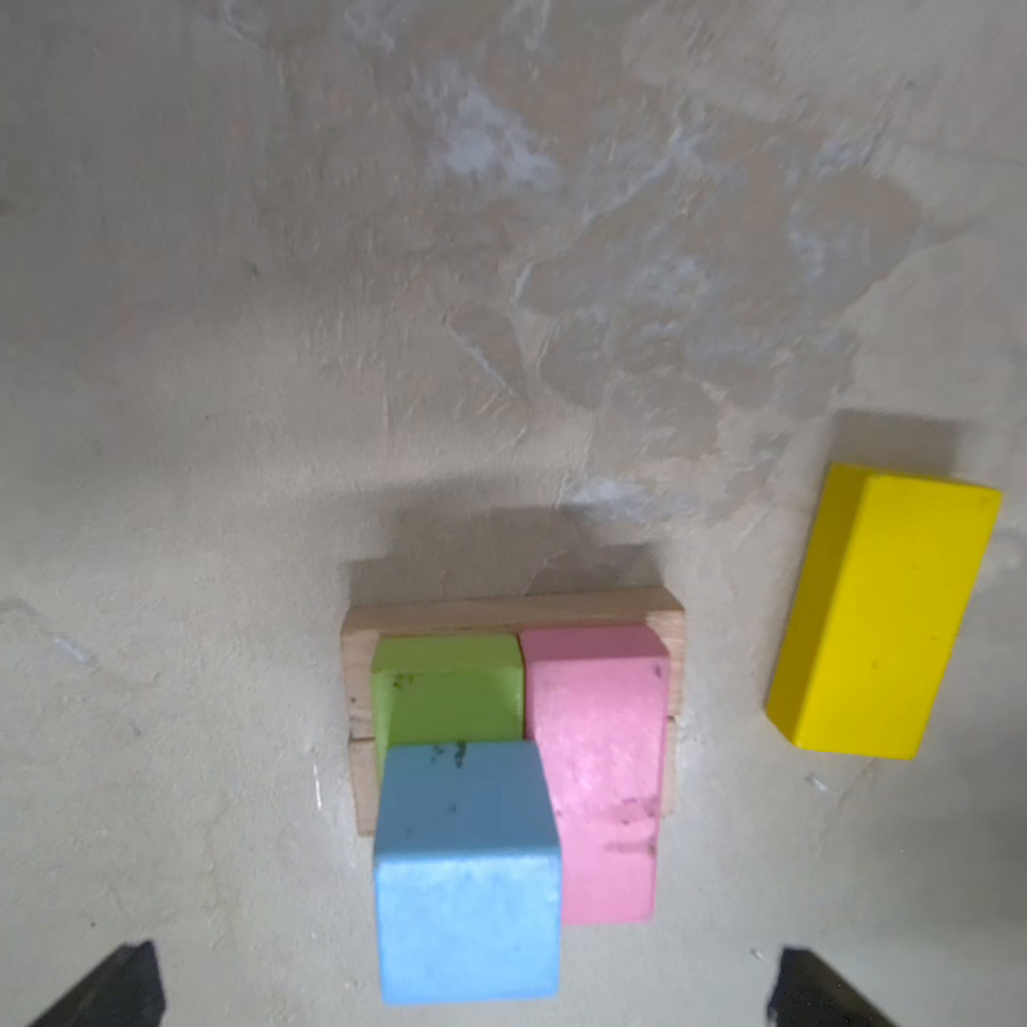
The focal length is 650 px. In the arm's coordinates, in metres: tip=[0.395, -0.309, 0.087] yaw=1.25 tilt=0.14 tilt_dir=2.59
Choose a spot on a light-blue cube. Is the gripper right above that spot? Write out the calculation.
Light-blue cube: at (469, 868)
Going straight down, the gripper lands at: (458, 884)
Offset right in the image ≈ 0.002 m
Offset up in the image ≈ 0.003 m
Image right, in the arm's axes = (cos(yaw), sin(yaw)) = (cos(1.25), sin(1.25)) = (0.315, 0.949)
Image up, in the arm's axes = (-sin(yaw), cos(yaw)) = (-0.949, 0.315)
Move = offset right * image right + offset up * image up = 0.002 * (0.315, 0.949) + 0.003 * (-0.949, 0.315) = (-0.002, 0.003) m
Goal = tip + move = (0.395, -0.309) + (-0.002, 0.003) = (0.393, -0.306) m
Distance to move = sqrt((-0.002)^2 + 0.003^2) = 0.004 m
Lined up (within 0.02 m)? 0.004 < 0.02, so yes
